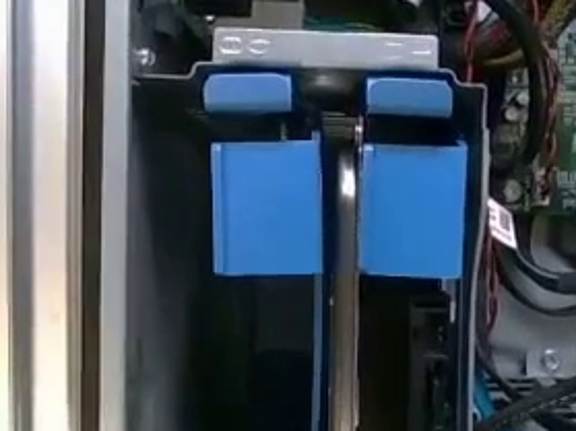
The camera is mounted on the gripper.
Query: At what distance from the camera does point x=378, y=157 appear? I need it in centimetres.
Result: Depth: 16.2 cm.
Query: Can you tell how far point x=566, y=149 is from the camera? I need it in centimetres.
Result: The camera is 29.2 cm from point x=566, y=149.
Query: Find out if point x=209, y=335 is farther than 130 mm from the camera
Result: Yep
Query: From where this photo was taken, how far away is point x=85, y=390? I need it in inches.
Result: Roughly 6.1 in.
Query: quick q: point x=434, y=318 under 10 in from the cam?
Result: Yep
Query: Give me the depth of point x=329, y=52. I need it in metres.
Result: Around 0.162 m.
